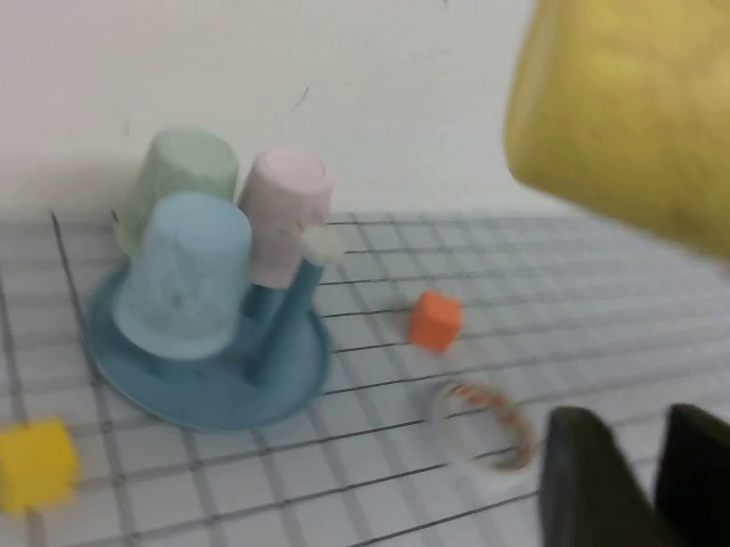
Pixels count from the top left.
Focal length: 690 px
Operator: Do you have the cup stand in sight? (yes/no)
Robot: yes
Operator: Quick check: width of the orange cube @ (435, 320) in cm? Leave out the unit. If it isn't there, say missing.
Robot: 4.5
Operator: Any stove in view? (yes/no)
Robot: no
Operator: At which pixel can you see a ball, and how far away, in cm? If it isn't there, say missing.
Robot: missing
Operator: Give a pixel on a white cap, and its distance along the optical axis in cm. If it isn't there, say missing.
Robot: (323, 245), 43.6 cm
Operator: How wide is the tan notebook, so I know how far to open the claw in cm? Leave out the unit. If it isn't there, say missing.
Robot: missing
